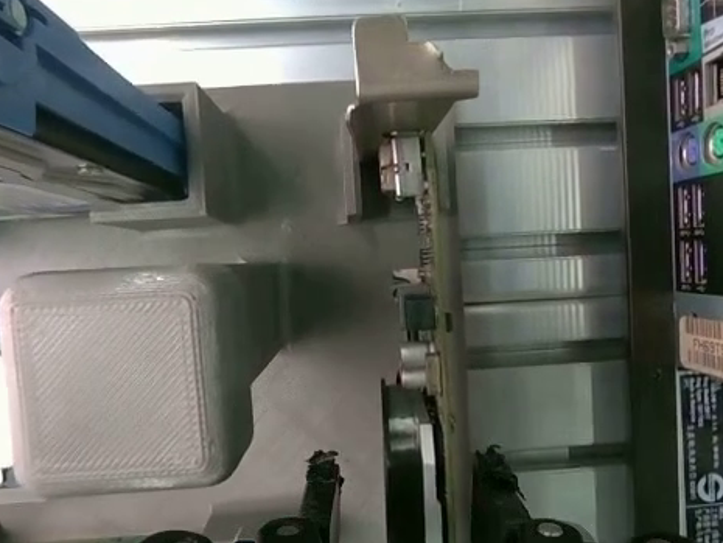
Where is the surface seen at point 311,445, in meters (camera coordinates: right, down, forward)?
(-0.018, 0.062, 0.216)

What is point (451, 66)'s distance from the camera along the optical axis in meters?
0.219

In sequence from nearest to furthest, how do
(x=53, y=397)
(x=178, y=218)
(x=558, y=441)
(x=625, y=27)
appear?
(x=53, y=397) → (x=178, y=218) → (x=625, y=27) → (x=558, y=441)

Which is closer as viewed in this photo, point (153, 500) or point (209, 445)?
point (209, 445)

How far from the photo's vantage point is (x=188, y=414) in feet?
0.244

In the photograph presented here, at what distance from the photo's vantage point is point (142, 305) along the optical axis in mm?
75

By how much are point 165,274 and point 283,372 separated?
0.470 ft

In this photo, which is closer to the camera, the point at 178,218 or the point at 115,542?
the point at 178,218

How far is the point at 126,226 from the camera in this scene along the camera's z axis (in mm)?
196

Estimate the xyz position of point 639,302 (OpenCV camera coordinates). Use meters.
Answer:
(0.095, 0.011, 0.205)

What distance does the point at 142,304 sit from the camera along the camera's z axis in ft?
0.245

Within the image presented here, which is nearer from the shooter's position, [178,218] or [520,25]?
[178,218]

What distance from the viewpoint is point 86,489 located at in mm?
75

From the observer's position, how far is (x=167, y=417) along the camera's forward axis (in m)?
0.074

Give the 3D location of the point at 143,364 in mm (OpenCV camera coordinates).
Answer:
(-26, 11, 74)

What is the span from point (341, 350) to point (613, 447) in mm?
108

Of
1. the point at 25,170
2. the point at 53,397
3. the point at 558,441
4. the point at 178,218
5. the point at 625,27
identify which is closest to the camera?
the point at 53,397

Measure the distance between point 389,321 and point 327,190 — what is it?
5.0cm

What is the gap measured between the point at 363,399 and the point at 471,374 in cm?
4.1

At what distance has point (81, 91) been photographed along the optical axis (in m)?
0.113

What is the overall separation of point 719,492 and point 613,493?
36 mm

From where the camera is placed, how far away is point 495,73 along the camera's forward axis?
0.720 feet

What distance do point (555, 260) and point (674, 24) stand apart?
0.084 m
